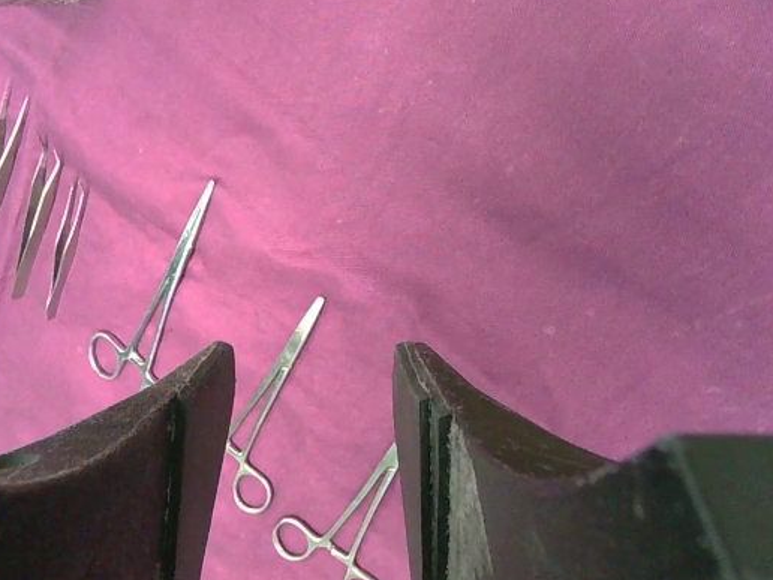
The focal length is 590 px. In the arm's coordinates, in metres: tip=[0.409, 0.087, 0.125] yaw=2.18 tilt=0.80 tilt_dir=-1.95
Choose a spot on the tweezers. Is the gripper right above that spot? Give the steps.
Tweezers: pixel (2, 156)
Spot straight below the gripper: (445, 274)
Gap right in the picture ≈ -0.278 m
Gap up in the picture ≈ 0.043 m
Picture right, in the arm's axes = (cos(yaw), sin(yaw)) = (cos(2.18), sin(2.18)) = (-0.572, 0.820)
Picture up, in the arm's axes = (-sin(yaw), cos(yaw)) = (-0.820, -0.572)
Move = gap right * picture right + gap up * picture up = -0.278 * (-0.572, 0.820) + 0.043 * (-0.820, -0.572) = (0.124, -0.253) m
Target = tip + move = (0.409, 0.087) + (0.124, -0.253) = (0.533, -0.166) m
Distance to move = sqrt(0.124^2 + (-0.253)^2) = 0.282 m
Lined up (within 0.02 m)? 0.282 >= 0.02, so no
